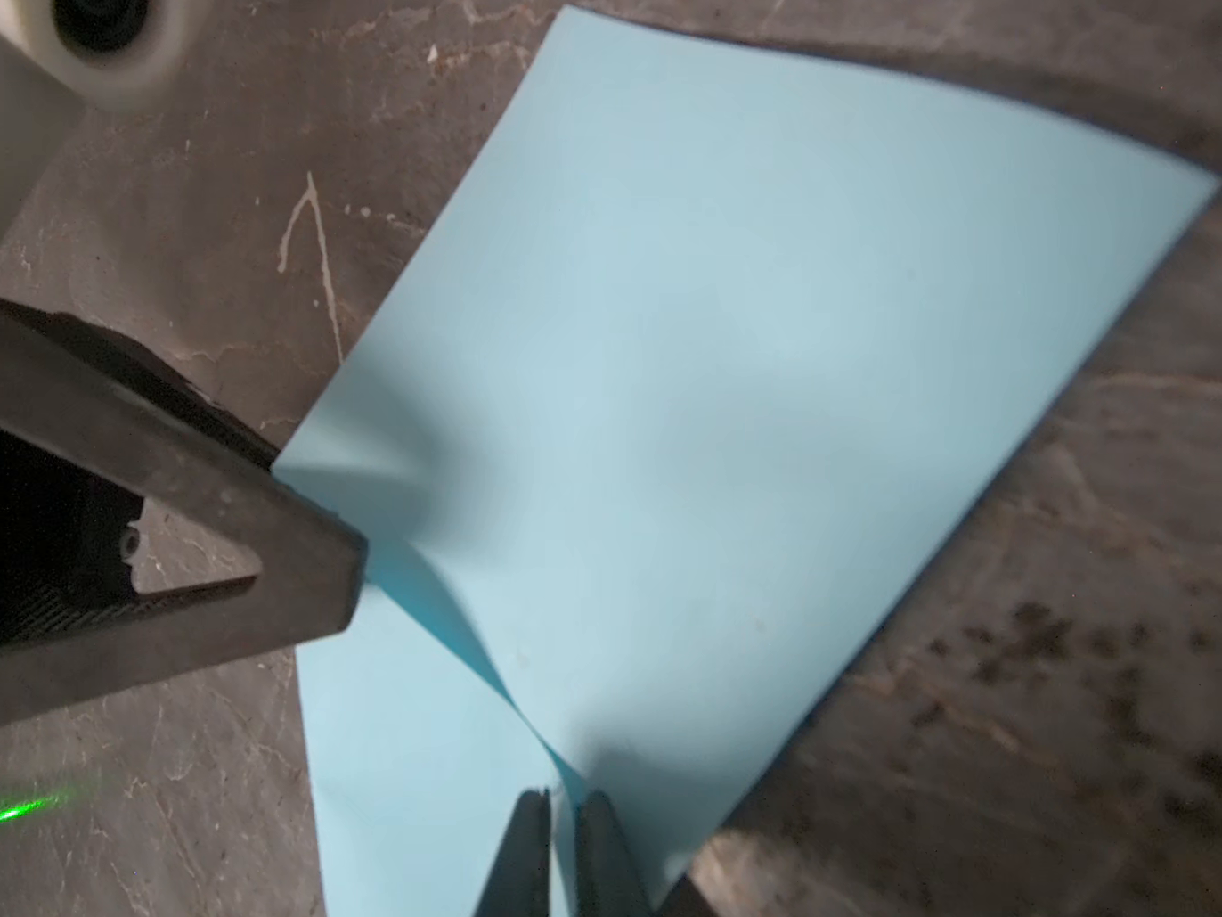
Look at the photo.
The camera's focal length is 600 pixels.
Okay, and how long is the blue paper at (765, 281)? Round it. 17 centimetres
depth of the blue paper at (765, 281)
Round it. 8 centimetres
